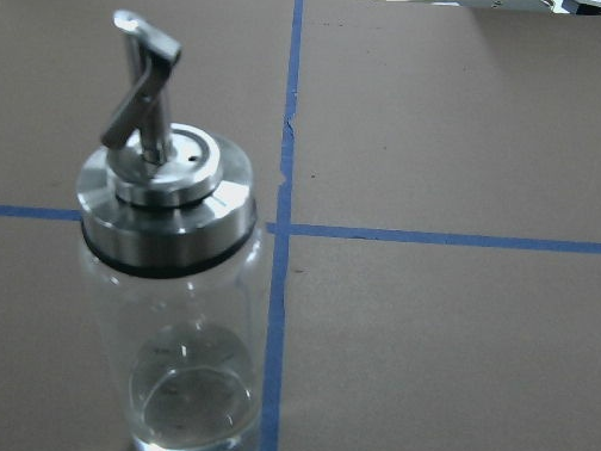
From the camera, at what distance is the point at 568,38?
629 millimetres

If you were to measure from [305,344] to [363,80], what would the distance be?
0.995ft

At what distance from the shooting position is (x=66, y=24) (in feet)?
1.855

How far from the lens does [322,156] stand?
0.442 metres

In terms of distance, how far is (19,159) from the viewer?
411 mm

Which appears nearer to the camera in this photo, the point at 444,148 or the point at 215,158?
the point at 215,158

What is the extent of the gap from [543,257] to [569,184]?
0.093 meters

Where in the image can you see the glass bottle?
(178,316)

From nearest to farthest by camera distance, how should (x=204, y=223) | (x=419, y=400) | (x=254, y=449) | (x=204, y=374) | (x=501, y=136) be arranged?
(x=204, y=223), (x=204, y=374), (x=254, y=449), (x=419, y=400), (x=501, y=136)

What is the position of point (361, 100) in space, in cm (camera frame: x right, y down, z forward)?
(5.7, -11.5, 50.5)

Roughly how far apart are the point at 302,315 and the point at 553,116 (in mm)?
333

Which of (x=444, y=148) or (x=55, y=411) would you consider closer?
(x=55, y=411)

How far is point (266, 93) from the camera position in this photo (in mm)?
501

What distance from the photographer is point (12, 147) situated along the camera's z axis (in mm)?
420

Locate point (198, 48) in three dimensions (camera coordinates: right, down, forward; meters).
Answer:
(-0.103, -0.179, 0.550)

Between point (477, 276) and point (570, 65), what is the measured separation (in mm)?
345

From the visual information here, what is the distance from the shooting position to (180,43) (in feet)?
1.821

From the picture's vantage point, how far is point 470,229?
396mm
